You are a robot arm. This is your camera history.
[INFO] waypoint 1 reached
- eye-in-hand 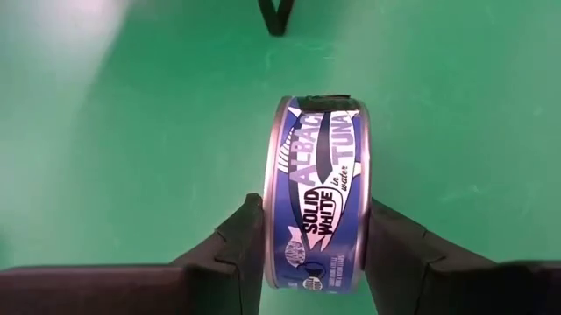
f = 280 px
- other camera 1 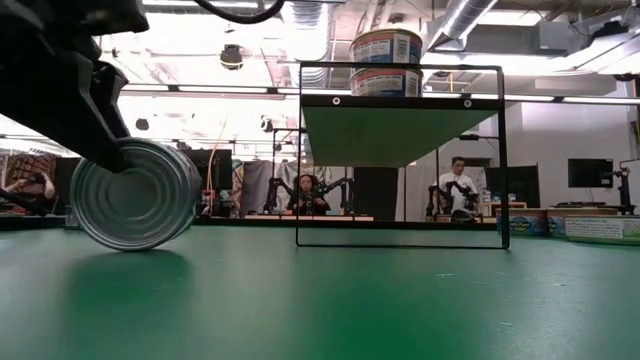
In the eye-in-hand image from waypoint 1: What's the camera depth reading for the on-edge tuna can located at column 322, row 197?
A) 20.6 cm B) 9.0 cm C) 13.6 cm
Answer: B)
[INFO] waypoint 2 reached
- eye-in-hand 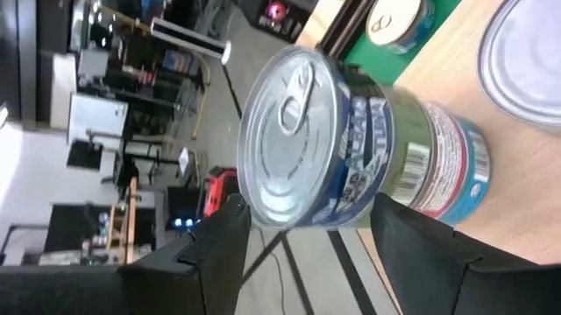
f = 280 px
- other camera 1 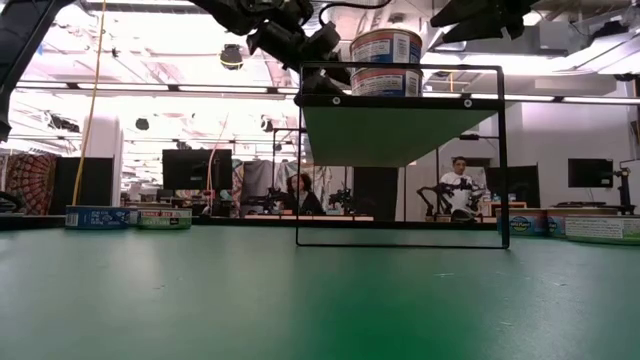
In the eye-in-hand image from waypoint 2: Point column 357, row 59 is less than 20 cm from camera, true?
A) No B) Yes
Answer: A)
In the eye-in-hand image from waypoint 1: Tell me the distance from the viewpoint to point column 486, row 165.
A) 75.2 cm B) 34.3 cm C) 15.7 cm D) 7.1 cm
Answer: C)
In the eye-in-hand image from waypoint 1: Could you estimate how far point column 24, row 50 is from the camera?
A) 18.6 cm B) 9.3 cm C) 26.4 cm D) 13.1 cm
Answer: C)
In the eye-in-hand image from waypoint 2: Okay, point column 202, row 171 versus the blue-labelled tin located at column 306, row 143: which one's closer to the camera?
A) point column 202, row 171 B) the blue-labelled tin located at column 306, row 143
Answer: B)
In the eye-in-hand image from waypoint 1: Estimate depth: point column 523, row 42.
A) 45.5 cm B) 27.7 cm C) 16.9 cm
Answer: C)
